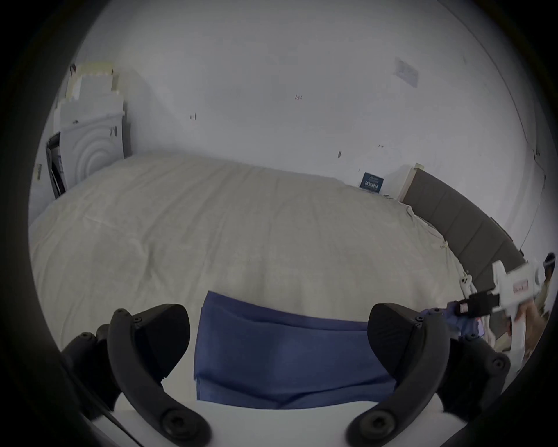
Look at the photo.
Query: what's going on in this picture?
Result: a fisheye view past two black gripper fingers shows a folded dark blue cloth on a bed with a pale sheet, against a white wall.
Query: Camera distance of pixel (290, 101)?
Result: I'd say 780 millimeters.
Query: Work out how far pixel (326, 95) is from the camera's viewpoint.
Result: Its depth is about 748 millimeters.
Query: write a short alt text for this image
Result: gripper fingers over a blue cloth on a bed.
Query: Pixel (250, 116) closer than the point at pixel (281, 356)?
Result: no
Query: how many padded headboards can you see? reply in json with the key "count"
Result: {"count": 1}
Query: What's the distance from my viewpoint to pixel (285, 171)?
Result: I'd say 934 millimeters.
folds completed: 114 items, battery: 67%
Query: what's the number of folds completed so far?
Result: 114 items
